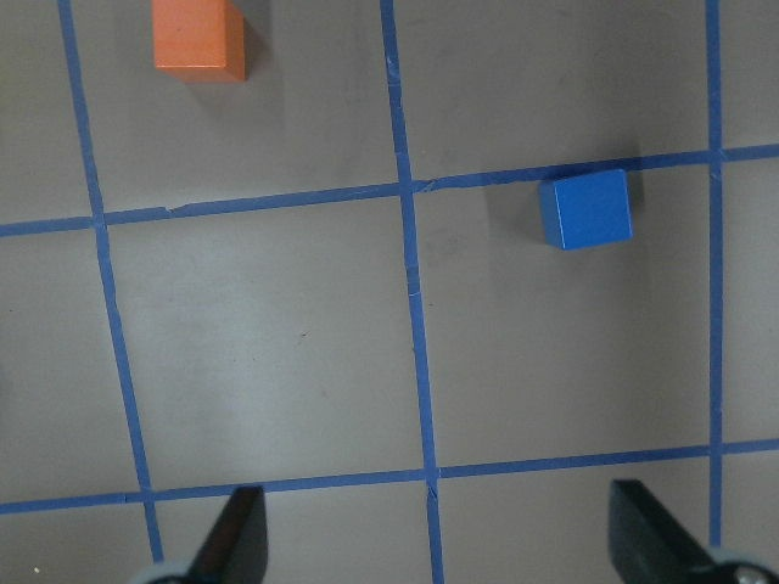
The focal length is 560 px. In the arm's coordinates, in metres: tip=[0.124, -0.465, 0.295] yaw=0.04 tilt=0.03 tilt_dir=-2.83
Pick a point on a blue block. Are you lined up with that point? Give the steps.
Blue block: pixel (586, 209)
Where the gripper would land: (419, 326)
Gap right in the image ≈ 0.115 m
Gap up in the image ≈ 0.090 m
Image right, in the arm's axes = (cos(yaw), sin(yaw)) = (cos(0.04), sin(0.04)) = (0.999, 0.040)
Image up, in the arm's axes = (-sin(yaw), cos(yaw)) = (-0.040, 0.999)
Move = gap right × image right + gap up × image up = 0.115 × (0.999, 0.040) + 0.090 × (-0.040, 0.999) = (0.111, 0.095) m
Goal = tip + move = (0.124, -0.465) + (0.111, 0.095) = (0.235, -0.370) m
Length of the move = √(0.111² + 0.095²) = 0.146 m
Lined up (within 0.02 m)? 0.146 ≥ 0.02, so no
